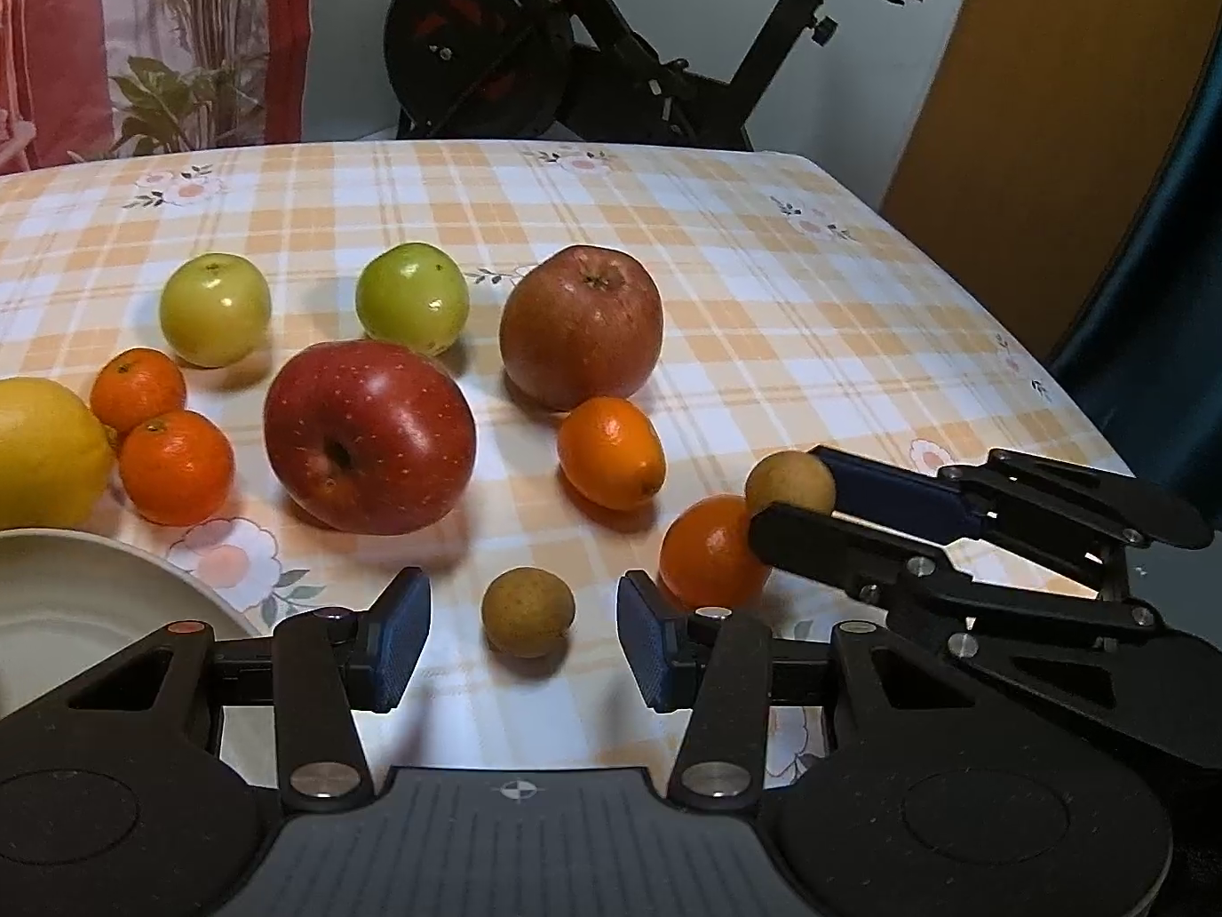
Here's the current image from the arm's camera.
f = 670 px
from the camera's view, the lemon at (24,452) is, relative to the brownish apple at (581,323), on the left.
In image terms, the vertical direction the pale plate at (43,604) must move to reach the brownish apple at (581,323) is up.
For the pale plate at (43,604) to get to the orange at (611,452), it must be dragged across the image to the right.
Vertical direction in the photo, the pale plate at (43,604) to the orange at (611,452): up.
